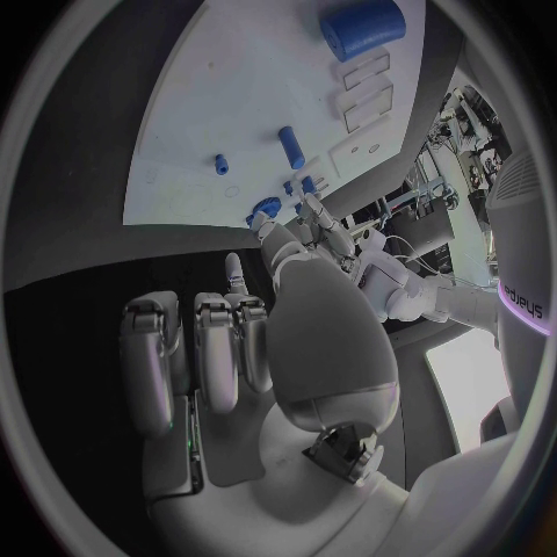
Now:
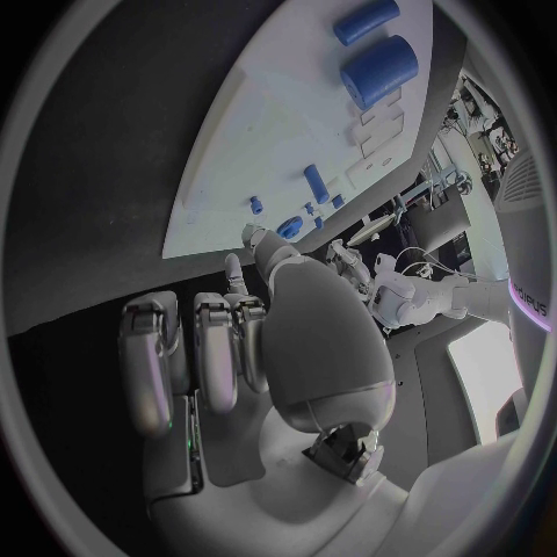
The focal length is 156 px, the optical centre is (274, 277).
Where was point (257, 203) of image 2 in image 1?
[221, 161]
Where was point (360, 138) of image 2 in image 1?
[344, 106]
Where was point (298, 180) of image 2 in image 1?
[272, 144]
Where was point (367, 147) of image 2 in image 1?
[351, 119]
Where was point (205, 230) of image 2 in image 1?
[169, 194]
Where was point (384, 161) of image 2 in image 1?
[371, 148]
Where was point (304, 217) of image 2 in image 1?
[283, 199]
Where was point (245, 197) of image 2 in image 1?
[209, 154]
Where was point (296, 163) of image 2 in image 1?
[270, 121]
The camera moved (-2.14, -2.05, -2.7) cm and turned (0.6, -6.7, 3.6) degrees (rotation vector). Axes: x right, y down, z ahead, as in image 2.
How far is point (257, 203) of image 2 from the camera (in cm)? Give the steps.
Same point in image 1: (221, 161)
Lens distortion: too large to triangulate
Estimated depth: about 16.4 cm
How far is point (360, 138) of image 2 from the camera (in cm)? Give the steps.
Same point in image 1: (344, 106)
Lens distortion: too large to triangulate
Estimated depth: about 13.8 cm
